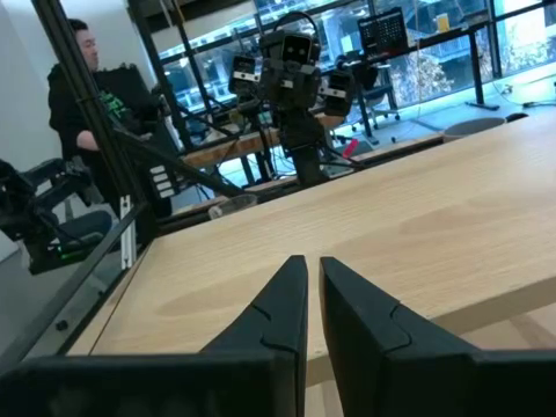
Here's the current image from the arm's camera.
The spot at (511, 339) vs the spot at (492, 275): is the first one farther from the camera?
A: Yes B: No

A

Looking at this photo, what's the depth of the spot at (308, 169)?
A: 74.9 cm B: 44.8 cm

A

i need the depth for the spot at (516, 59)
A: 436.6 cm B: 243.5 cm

A

